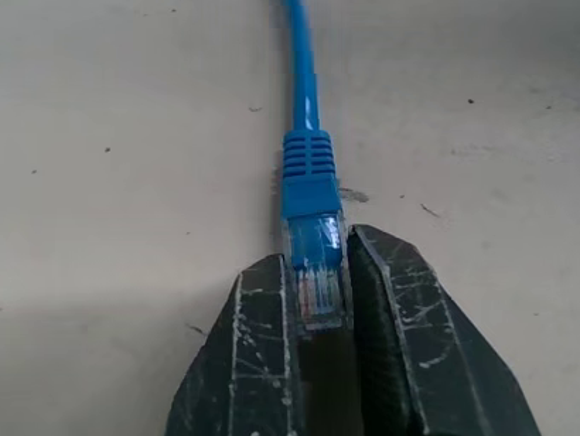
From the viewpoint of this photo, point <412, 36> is 135 mm away.
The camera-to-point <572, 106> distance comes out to 125 mm.
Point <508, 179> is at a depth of 116 mm.
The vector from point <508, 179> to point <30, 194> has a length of 98 mm.
